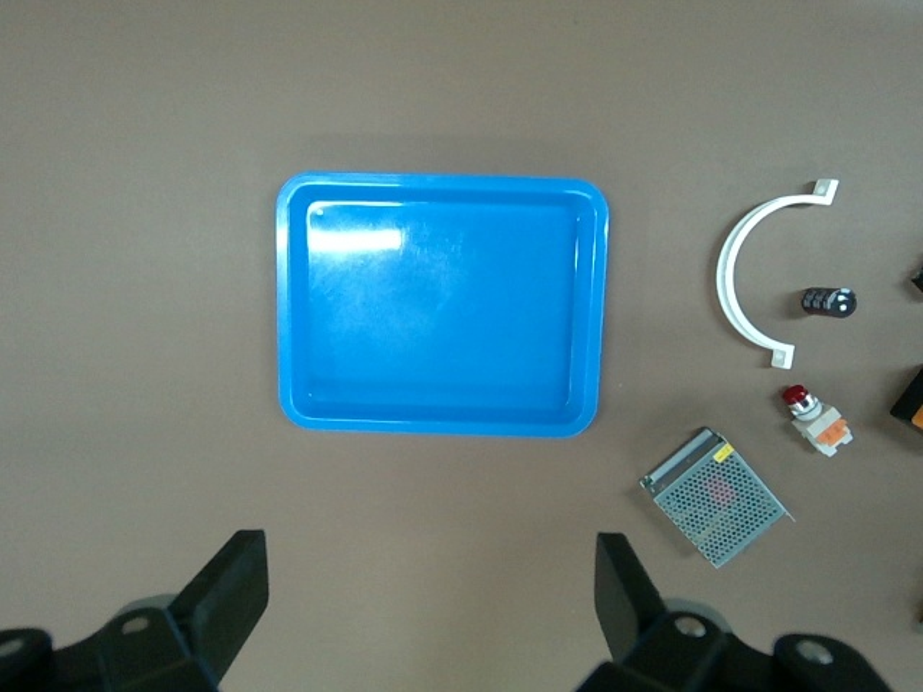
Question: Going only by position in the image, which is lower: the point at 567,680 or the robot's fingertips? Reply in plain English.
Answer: The point at 567,680 is lower in the image.

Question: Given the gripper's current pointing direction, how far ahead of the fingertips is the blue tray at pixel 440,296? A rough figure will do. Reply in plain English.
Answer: Depth-wise, along the approach, the blue tray at pixel 440,296 lies in front of the fingers by 17 inches.

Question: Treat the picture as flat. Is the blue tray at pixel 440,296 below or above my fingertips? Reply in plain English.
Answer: The blue tray at pixel 440,296 appears above the fingertips in the picture.

